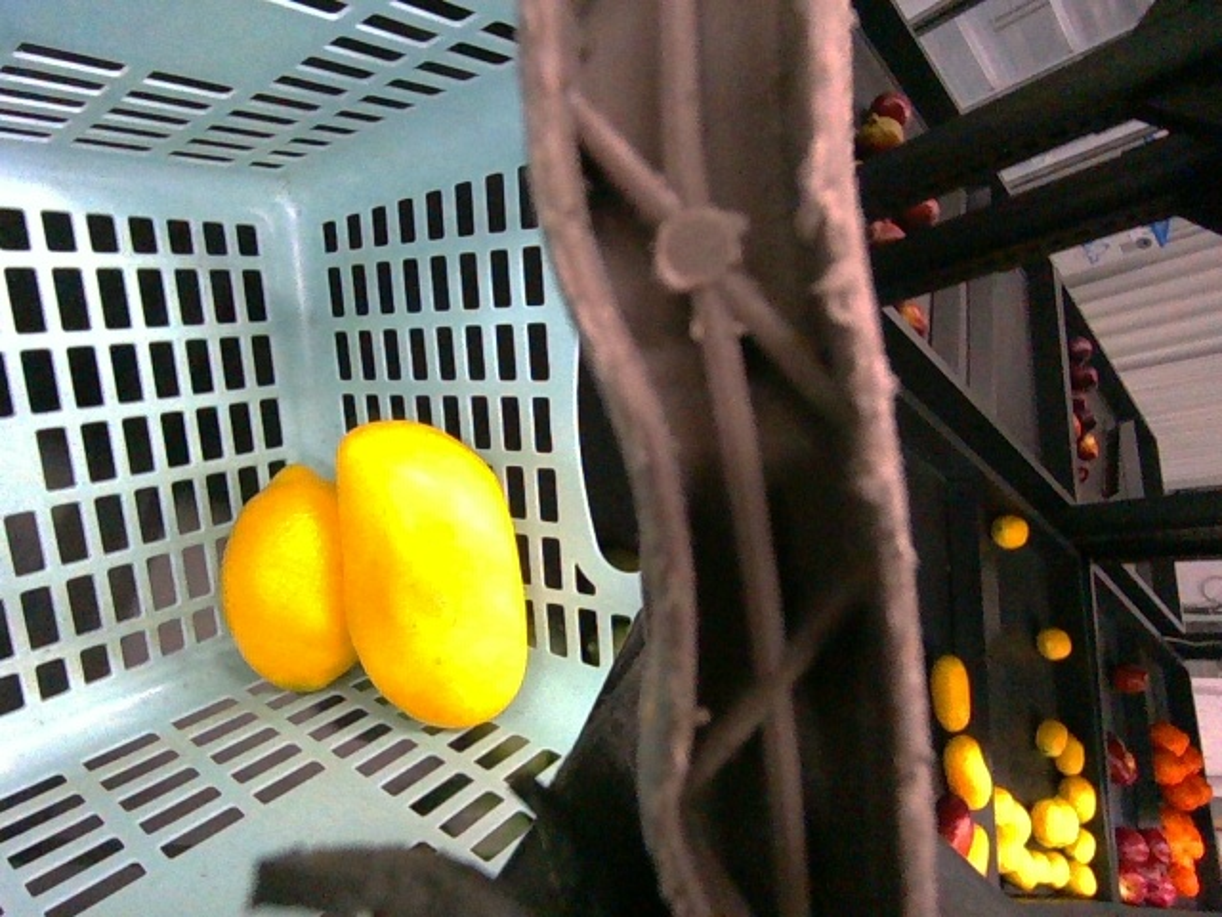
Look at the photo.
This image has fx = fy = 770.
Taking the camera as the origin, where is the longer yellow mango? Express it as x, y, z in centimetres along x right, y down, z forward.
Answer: (-6.2, 3.7, 26.3)
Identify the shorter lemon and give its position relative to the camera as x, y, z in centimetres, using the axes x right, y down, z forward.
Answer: (-11.5, 3.8, 27.3)
